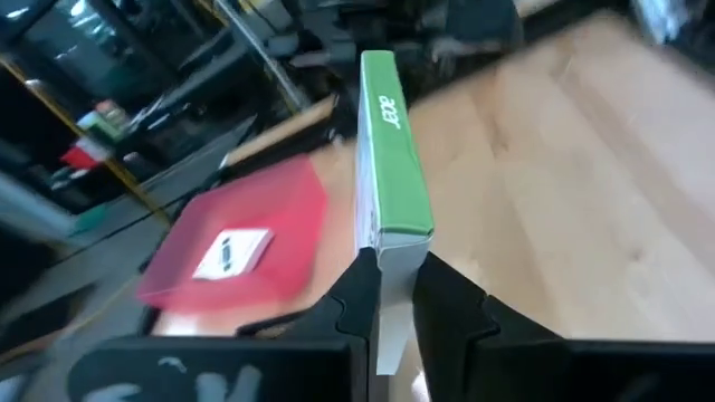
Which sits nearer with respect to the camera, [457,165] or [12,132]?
[457,165]

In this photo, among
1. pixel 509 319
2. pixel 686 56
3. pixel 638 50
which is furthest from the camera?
pixel 638 50

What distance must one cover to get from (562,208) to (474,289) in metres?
0.281

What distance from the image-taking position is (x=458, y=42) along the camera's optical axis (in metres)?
0.248

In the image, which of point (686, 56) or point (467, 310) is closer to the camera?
point (467, 310)

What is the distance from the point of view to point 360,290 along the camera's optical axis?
7.6 cm

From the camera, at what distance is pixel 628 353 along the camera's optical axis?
34mm

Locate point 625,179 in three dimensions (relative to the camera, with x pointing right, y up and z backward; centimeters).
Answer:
(22.1, 2.1, -30.0)

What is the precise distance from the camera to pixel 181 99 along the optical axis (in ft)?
3.194

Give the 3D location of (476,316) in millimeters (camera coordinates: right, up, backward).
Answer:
(21, -21, -66)

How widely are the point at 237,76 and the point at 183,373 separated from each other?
3.245 ft

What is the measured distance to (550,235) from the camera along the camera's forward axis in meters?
0.304

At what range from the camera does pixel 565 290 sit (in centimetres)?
26.9

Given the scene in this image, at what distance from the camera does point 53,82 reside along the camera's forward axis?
8.629 feet

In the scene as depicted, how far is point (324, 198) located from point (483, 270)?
233mm

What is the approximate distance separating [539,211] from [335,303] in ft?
0.996

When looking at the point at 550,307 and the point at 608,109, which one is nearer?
the point at 550,307

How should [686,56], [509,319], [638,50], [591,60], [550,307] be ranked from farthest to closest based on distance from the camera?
[591,60] → [638,50] → [686,56] → [550,307] → [509,319]

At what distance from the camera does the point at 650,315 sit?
231 mm

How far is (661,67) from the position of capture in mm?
355

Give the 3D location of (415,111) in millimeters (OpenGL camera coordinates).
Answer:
(83, 144, -555)

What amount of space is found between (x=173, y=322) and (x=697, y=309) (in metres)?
0.588

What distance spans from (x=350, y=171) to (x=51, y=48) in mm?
3191
